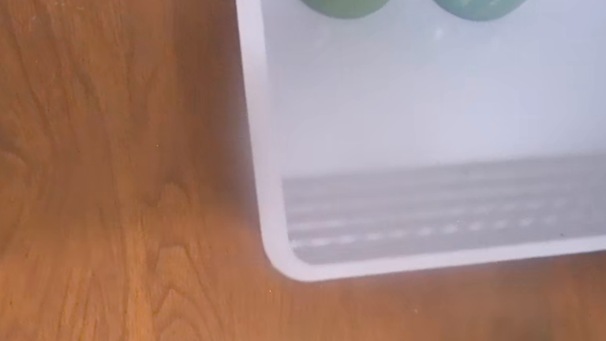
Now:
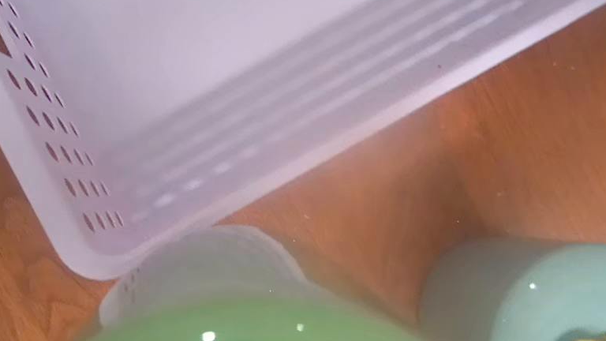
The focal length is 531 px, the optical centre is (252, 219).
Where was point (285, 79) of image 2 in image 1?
[435, 189]
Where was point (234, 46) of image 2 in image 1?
[403, 144]
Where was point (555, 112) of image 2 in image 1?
out of view
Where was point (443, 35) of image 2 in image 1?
[570, 210]
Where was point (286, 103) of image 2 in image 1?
[429, 209]
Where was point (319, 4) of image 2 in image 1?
[481, 143]
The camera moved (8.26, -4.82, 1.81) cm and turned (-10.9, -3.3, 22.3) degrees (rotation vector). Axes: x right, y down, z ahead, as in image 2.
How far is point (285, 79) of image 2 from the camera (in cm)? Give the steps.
In image 1: (435, 189)
Lens distortion: small, but non-square pixels can throw off triangulation
Depth by eye ≈ 27.6 cm
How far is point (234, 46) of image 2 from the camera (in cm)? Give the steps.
In image 1: (403, 144)
Lens distortion: small, but non-square pixels can throw off triangulation
Depth by eye ≈ 27.5 cm
